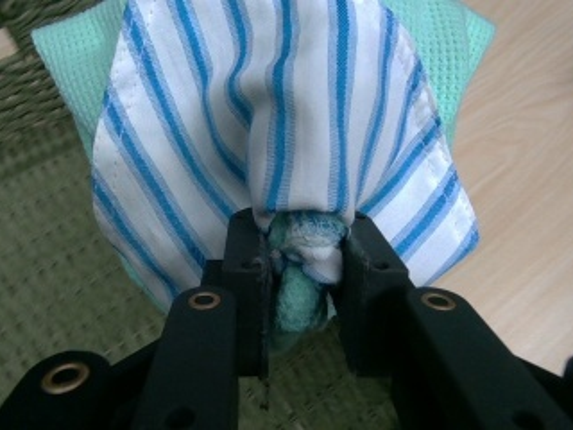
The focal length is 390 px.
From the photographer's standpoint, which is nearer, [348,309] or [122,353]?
[348,309]

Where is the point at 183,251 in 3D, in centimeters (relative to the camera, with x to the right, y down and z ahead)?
(-3.2, 1.1, 11.9)

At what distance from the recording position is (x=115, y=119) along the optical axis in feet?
0.346

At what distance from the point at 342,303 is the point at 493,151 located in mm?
320

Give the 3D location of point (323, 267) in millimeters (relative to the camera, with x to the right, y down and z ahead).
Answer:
(8, 12, 90)

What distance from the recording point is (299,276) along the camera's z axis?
0.093m

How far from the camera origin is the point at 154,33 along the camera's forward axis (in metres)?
0.104

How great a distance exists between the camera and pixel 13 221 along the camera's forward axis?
0.274 metres

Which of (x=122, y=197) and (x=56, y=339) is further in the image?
(x=56, y=339)

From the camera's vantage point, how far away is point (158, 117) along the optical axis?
0.108 metres

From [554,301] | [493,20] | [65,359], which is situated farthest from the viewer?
[493,20]

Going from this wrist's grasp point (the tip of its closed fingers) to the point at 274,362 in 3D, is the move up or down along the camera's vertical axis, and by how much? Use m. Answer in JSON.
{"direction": "down", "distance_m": 0.091}

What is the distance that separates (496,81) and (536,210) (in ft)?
0.445

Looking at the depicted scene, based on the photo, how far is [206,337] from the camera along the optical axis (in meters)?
0.061

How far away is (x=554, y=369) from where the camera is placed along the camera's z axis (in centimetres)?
28.5

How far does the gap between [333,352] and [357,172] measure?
0.205 meters

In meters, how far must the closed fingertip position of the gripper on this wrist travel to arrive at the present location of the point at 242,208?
0.018

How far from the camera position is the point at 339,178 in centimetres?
8.8

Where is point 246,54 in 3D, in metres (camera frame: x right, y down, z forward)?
(-0.010, -0.040, 0.096)

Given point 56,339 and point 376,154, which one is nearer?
point 376,154

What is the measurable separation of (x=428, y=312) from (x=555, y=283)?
30.4 centimetres

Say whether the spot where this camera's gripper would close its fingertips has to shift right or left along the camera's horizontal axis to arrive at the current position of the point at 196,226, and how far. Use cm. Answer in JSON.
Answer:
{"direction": "left", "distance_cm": 3.0}

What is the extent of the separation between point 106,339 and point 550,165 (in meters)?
0.386

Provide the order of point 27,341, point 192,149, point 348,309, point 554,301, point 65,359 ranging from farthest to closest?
point 554,301 → point 27,341 → point 192,149 → point 348,309 → point 65,359

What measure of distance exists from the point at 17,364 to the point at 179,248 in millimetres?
205

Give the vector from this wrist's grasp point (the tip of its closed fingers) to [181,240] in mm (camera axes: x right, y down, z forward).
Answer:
(-35, 0, 4)

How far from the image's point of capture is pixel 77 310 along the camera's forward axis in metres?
0.256
